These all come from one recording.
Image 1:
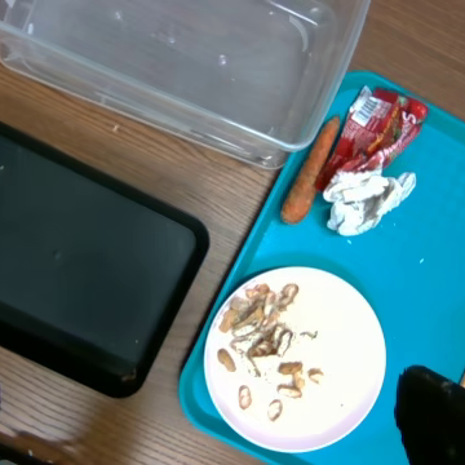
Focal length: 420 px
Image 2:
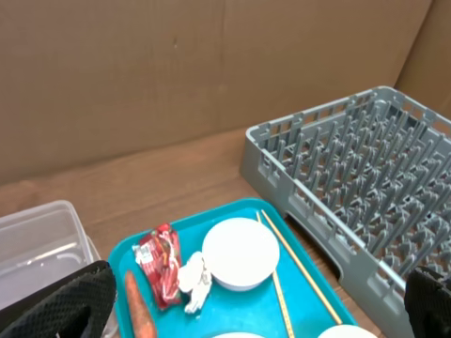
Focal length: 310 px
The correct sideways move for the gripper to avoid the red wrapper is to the right.
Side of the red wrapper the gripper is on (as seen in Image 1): left
